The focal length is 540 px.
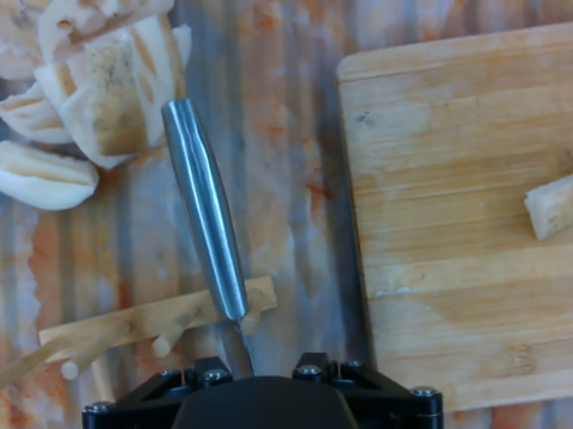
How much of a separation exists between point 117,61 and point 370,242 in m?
0.187

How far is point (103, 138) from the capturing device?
0.311 metres

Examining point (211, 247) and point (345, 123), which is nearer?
point (211, 247)

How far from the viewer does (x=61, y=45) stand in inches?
11.90

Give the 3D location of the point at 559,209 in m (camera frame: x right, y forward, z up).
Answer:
(0.162, 0.327, 0.003)

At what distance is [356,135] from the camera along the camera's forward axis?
0.349 m

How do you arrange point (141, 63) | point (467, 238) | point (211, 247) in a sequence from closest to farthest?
point (211, 247) < point (141, 63) < point (467, 238)

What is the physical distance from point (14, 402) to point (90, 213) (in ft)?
0.460

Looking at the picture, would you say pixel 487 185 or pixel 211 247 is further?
pixel 487 185

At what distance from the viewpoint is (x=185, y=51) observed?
35.2 cm

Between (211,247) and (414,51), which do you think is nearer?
(211,247)

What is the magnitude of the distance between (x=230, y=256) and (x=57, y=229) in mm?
159

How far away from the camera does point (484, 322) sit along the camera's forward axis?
1.142 ft

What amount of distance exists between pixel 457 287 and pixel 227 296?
159 millimetres

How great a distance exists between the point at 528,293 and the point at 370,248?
10.3 centimetres

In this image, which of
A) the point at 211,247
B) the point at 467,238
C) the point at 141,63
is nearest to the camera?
the point at 211,247

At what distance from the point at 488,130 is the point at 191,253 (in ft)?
0.688

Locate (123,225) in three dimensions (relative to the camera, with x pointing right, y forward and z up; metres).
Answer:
(-0.112, 0.365, -0.008)

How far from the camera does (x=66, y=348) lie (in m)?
0.351

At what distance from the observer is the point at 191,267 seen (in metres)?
0.365

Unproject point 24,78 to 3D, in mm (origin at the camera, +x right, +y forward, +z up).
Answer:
(-172, 351, 90)

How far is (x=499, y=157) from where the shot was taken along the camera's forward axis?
1.145ft

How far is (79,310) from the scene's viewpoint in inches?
14.37
